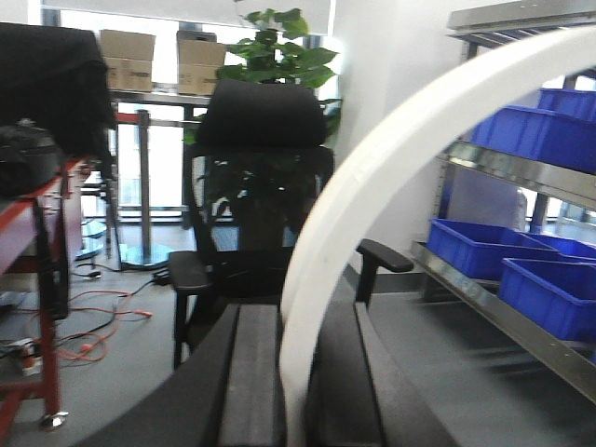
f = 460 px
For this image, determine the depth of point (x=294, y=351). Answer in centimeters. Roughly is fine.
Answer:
8 cm
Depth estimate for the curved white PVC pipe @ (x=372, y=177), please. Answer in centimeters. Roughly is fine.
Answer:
8 cm
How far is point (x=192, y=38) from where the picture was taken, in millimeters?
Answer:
2554 mm
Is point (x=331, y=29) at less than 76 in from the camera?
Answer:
Nope
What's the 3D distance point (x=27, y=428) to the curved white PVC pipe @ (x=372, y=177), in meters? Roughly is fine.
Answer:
1.73 m
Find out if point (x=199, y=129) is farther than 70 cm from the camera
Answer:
Yep
